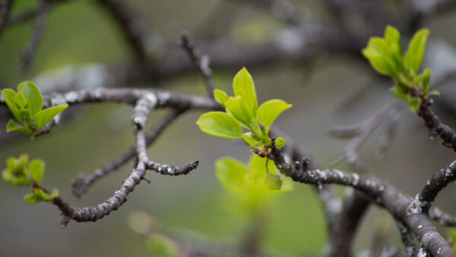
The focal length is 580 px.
Operator: Tell me how far into the scene the point at (x=33, y=172) sits, measured from the camera. In mm, please.
Robot: 317
Operator: From the camera, how far is the green leaf at pixel (x=245, y=91), in mm?
Robot: 318
Operator: What distance separates the green foliage at pixel (x=243, y=114) from the camera, in mm?
Robot: 316
Operator: Identify the one closer to the camera: the blurred branch at pixel (x=121, y=159) or the point at (x=33, y=124).
Robot: point at (x=33, y=124)
Operator: Estimate the real-world distance between the green leaf at pixel (x=245, y=91) and the blurred branch at pixel (x=121, y=159). In mm, please.
Robot: 124
Operator: Next, the distance between the point at (x=24, y=172) and the green foliage at pixel (x=243, y=114). In mm, please.
Robot: 120
